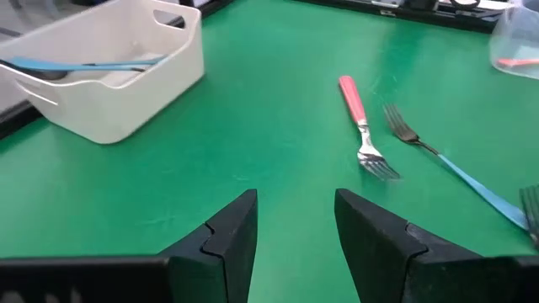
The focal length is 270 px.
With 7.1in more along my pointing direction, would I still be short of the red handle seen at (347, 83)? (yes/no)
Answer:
yes
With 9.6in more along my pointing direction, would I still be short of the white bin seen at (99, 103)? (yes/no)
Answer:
no
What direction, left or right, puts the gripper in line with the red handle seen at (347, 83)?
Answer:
right
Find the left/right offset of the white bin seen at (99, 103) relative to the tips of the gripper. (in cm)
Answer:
left 17.6cm
